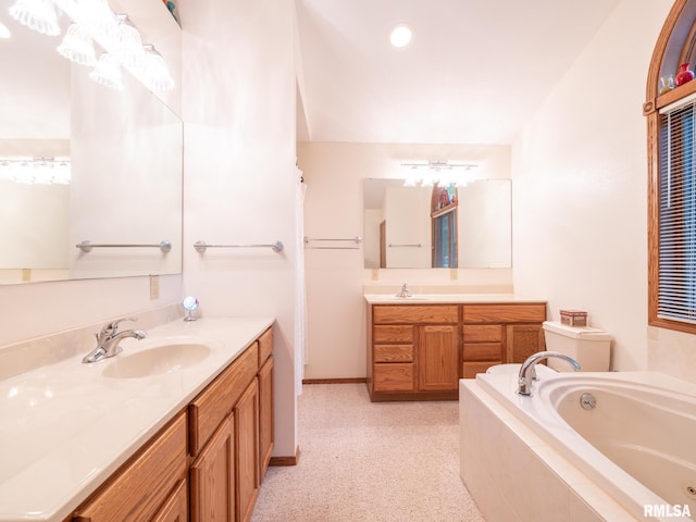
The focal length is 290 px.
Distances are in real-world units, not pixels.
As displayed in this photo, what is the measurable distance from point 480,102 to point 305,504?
302 cm

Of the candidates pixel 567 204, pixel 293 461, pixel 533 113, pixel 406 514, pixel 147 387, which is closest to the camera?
pixel 147 387

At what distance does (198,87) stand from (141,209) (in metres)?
0.83

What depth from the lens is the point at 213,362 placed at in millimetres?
959

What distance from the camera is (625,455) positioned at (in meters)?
1.30

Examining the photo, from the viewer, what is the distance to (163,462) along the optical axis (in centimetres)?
64

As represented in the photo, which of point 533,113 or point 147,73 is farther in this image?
point 533,113

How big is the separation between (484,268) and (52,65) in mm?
3165

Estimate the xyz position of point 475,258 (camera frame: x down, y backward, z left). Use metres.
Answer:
(-0.03, -2.93, -1.29)

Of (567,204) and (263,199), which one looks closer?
(263,199)

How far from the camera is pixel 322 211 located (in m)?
2.86

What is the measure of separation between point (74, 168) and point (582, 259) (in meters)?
2.83

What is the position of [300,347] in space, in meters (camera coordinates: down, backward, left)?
(0.57, -1.93, 0.31)

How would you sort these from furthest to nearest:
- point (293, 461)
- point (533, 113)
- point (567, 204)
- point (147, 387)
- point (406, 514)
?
point (533, 113) → point (567, 204) → point (293, 461) → point (406, 514) → point (147, 387)

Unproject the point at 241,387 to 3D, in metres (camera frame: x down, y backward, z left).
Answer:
(0.50, -1.16, 0.42)

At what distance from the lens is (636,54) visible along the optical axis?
64.6 inches

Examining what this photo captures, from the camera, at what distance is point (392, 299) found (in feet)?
8.20

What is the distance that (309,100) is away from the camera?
2.42m

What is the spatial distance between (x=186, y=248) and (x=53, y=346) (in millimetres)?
837

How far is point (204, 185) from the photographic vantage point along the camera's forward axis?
171cm

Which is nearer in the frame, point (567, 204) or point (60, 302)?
point (60, 302)

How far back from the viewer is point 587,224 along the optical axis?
78.0 inches

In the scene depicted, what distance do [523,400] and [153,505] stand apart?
4.21 feet
